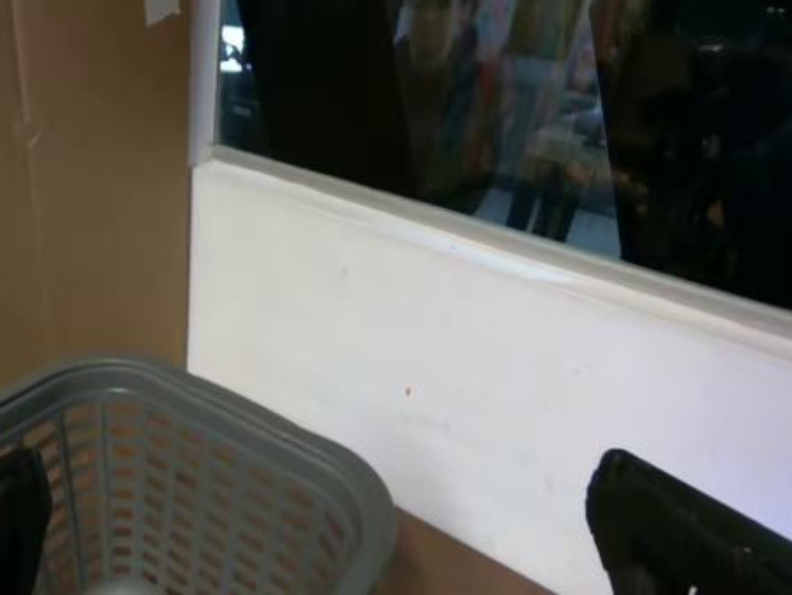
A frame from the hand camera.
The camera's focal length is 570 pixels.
Operator: What left-right shift would put the TCP in line with the grey basket at pixel (215, 504)?
Robot: It's 8.2 centimeters left.
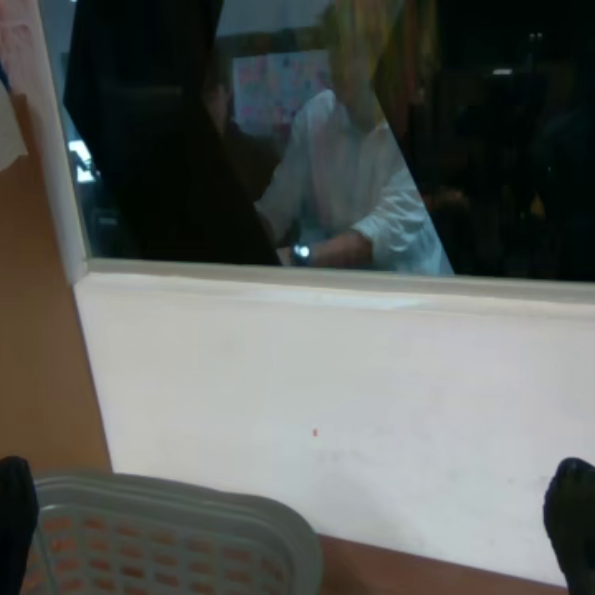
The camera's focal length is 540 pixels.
Operator: What left-right shift would put the TCP in line with the grey basket at pixel (141, 536)?
Robot: It's 12.5 centimeters left.
